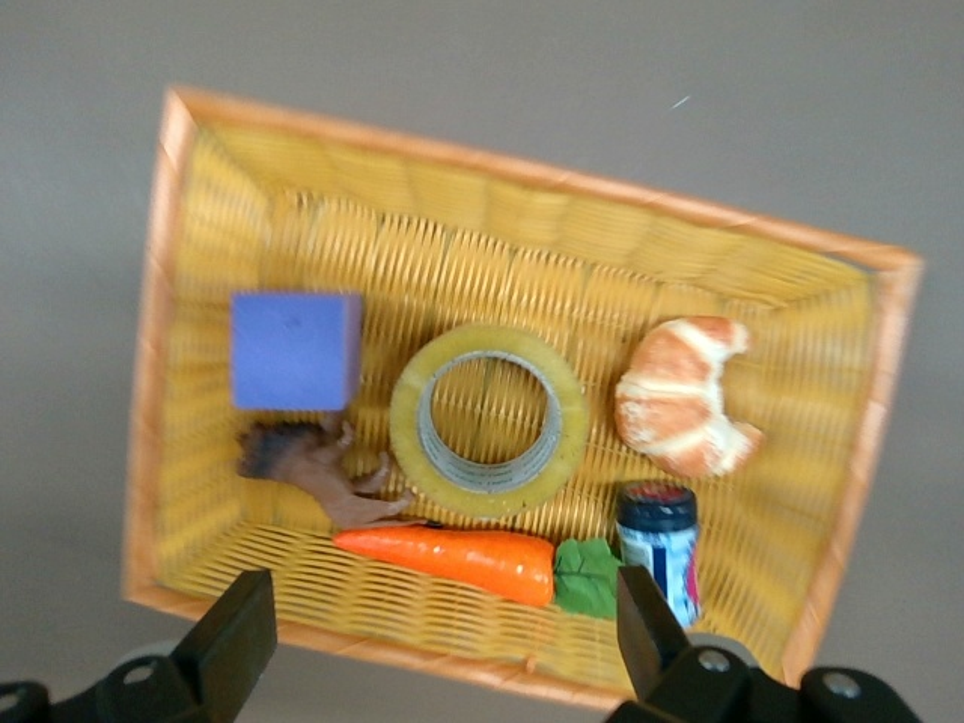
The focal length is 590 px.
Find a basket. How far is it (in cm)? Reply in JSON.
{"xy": [276, 199], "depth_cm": 34.7}
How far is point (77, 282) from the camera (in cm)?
37.2
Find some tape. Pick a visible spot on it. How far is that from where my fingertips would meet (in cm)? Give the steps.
Where the fingertips would meet: pixel (447, 576), depth ≈ 16.4 cm
Tape: pixel (470, 488), depth ≈ 33.1 cm
Forward = object depth - fingertip depth = 33.1 - 16.4 = 16.7 cm
Right of the fingertips ≈ 0.2 cm
Down from the fingertips ≈ 1.1 cm
Total distance = sqrt(forward^2 + right^2 + down^2) = sqrt(16.7^2 + 0.2^2 + 1.1^2) = 16.7 cm
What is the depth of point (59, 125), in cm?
36.2
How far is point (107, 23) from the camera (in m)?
0.354
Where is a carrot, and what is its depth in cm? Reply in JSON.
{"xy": [506, 564], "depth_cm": 35.3}
